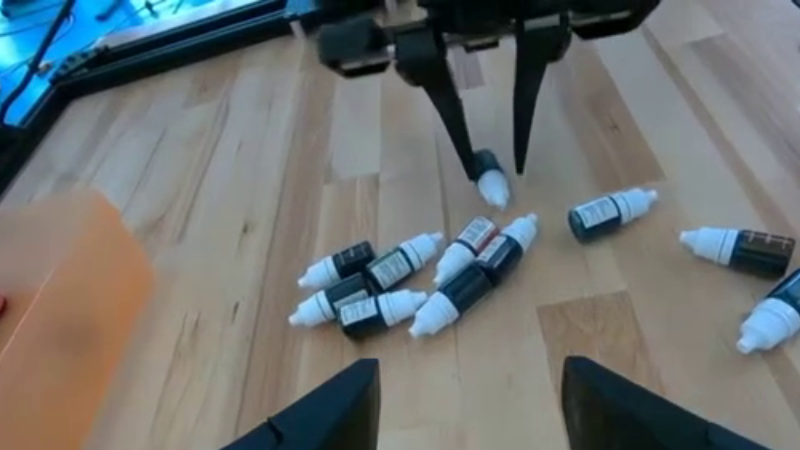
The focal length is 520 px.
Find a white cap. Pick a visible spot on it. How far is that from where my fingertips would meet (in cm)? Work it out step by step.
Where the fingertips would meet: pixel (475, 384), depth ~ 11.0 cm
White cap: pixel (773, 321), depth ~ 21.7 cm
Forward = object depth - fingertip depth = 21.7 - 11.0 = 10.7 cm
Right of the fingertips ~ 13.6 cm
Down from the fingertips ~ -0.8 cm
Distance = sqrt(forward**2 + right**2 + down**2) = sqrt(10.7**2 + 13.6**2 + (-0.8)**2) = 17.3 cm
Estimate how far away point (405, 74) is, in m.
0.292
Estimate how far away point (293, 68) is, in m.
0.525
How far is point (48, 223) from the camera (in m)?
0.348
